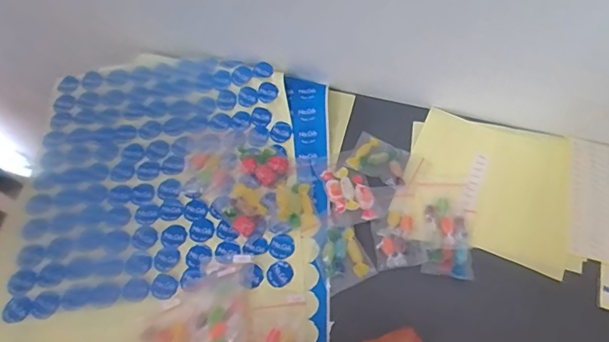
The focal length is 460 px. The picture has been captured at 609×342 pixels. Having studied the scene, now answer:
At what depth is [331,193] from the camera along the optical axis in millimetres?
543

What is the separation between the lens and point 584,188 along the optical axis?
1.714ft

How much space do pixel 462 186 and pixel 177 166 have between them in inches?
13.55

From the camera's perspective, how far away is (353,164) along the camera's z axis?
56.4 centimetres

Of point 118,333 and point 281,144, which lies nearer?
point 118,333

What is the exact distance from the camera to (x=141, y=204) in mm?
554

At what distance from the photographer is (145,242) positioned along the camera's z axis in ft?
1.74

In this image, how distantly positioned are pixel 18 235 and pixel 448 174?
49.3 centimetres

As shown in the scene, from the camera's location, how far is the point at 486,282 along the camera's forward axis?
49.2 cm

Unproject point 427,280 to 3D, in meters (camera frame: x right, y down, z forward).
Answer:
(0.135, 0.119, 0.500)

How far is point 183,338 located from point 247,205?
15.0 cm

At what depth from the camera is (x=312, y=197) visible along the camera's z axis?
54.9 cm

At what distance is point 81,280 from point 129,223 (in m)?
0.07

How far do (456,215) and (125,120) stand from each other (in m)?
0.42

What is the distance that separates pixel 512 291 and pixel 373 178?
19.7 cm

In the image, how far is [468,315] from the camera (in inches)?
19.13

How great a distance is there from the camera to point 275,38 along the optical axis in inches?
35.37

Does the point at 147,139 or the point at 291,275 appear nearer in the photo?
the point at 291,275

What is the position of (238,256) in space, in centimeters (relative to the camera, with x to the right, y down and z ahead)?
(-7.0, 9.2, 52.2)

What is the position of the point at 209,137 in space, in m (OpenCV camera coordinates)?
(-0.114, -0.042, 0.578)
